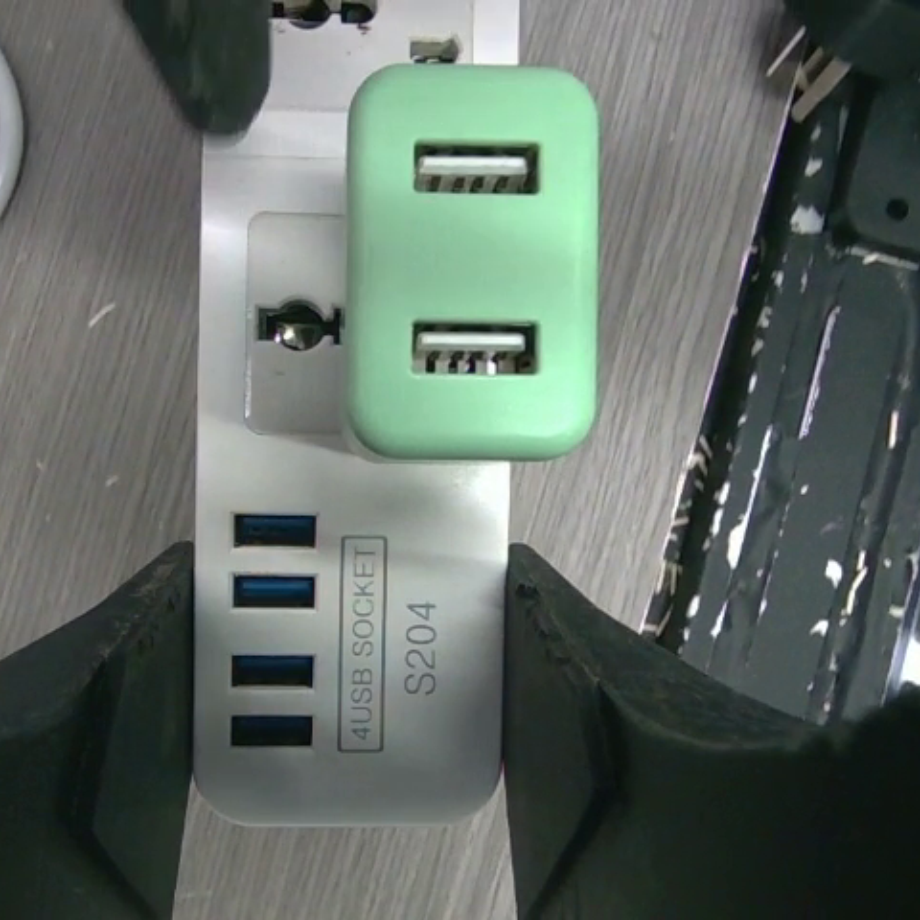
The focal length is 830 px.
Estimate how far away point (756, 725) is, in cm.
6.8
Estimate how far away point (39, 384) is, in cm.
24.1
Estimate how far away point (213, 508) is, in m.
0.127
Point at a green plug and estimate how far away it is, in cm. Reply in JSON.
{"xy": [474, 138], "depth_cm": 8.1}
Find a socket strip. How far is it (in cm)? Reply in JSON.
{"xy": [367, 748], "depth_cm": 12.8}
